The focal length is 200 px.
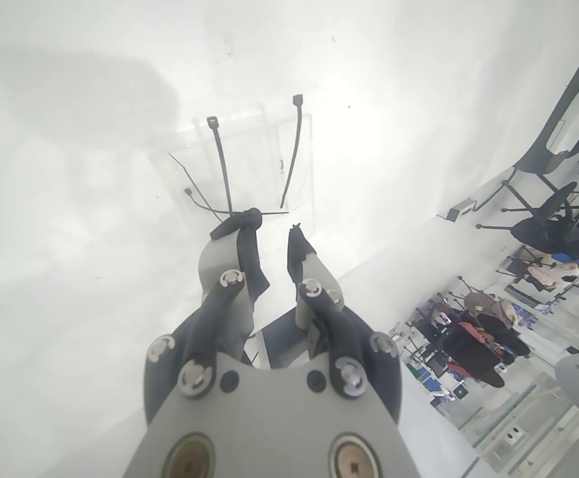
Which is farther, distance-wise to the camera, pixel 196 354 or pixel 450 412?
pixel 450 412

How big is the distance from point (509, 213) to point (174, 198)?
3.91 m

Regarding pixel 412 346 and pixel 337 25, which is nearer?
pixel 337 25

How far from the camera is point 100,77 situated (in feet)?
0.35

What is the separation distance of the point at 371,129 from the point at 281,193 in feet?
0.36

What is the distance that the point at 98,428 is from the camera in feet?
0.78

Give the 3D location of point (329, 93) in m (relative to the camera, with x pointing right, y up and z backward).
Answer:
(0.041, 0.116, -0.163)

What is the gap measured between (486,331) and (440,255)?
5.162ft

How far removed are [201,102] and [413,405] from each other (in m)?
0.40

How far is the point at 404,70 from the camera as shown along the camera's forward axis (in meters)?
0.18

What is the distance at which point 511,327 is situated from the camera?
2634mm

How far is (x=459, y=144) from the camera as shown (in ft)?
0.92

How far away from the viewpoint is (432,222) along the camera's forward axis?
1.84 meters

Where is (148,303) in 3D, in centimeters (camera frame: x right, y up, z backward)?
(-12.2, -6.3, -19.0)

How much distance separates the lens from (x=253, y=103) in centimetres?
14.3

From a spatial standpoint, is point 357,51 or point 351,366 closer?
point 351,366

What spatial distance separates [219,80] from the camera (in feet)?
0.42

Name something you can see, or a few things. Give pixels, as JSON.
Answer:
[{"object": "clear tray", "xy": [307, 156]}, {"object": "black zip ties", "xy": [223, 163]}]
